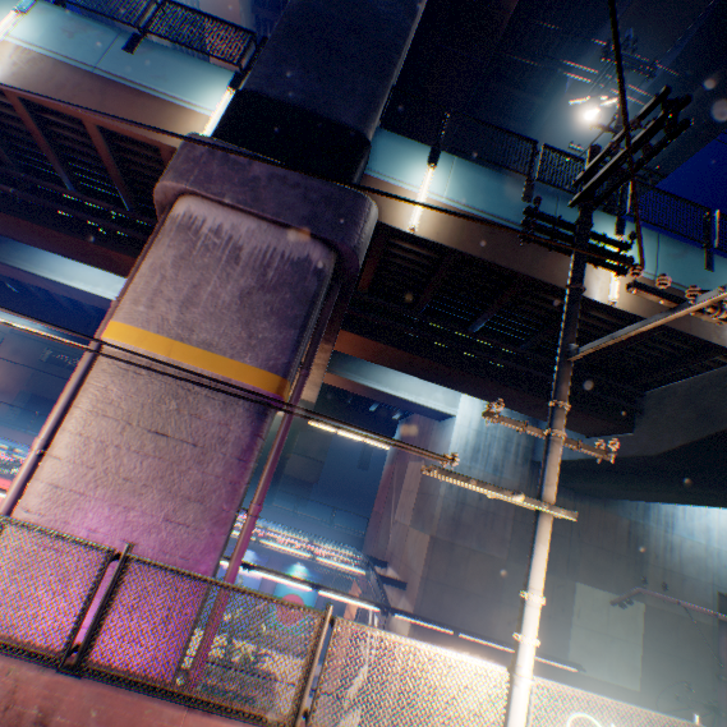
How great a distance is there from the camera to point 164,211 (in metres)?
8.33

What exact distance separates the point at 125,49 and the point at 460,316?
1077 centimetres

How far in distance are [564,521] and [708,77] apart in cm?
1933

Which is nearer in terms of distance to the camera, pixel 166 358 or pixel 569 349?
pixel 569 349

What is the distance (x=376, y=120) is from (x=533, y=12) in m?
15.7

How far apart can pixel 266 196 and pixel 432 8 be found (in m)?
16.3

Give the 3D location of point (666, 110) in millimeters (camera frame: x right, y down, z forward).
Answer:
(4084, -3424, 5396)

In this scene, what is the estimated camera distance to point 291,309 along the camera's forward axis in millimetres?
7522

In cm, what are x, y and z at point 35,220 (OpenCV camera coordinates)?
(-928, -406, 1133)

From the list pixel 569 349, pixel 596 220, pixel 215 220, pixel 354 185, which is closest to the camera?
pixel 354 185

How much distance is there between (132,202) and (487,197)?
31.5 ft

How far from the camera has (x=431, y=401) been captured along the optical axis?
57.8ft

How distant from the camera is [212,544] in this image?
21.3ft

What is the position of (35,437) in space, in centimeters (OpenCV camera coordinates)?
(-2031, 452, 2538)

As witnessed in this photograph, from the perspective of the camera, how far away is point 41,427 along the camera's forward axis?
150 feet

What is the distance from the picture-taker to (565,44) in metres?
18.9

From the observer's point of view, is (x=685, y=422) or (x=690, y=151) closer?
(x=685, y=422)

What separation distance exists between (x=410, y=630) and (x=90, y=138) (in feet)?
59.9

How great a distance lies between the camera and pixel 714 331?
9928 mm

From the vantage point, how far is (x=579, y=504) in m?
17.5

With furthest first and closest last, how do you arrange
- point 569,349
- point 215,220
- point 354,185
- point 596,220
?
point 596,220, point 215,220, point 569,349, point 354,185

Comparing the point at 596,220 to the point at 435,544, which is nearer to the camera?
the point at 596,220

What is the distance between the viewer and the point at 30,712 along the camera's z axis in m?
4.30
